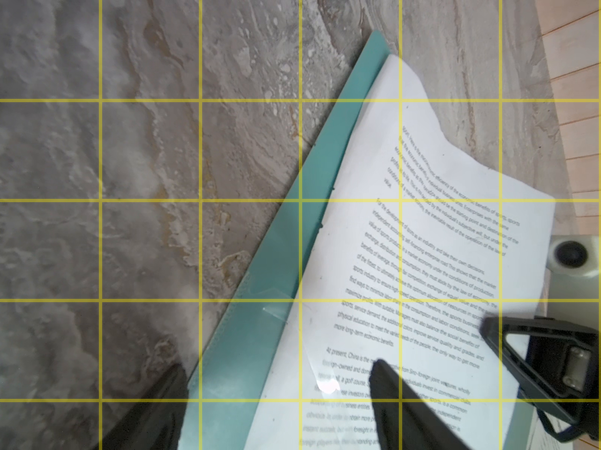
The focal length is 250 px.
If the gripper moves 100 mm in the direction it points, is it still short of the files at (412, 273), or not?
no
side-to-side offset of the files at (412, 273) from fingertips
right 89 mm
